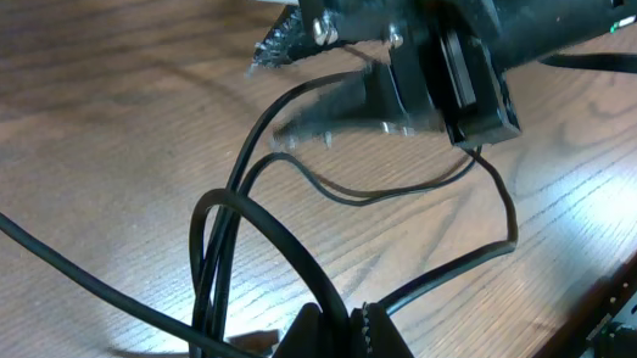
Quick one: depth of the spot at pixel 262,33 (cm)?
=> 30.3 centimeters.
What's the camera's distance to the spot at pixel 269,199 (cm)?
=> 29.8 centimeters.
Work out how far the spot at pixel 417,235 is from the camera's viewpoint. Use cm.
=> 34.5 centimeters.
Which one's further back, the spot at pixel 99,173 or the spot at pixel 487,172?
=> The spot at pixel 487,172.
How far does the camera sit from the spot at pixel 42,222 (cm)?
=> 24.5 centimeters.
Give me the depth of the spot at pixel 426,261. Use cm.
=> 34.7 centimeters.
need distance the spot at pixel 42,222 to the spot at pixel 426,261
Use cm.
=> 28.5 centimeters.
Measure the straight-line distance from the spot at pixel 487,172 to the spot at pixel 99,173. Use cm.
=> 32.9 centimeters.
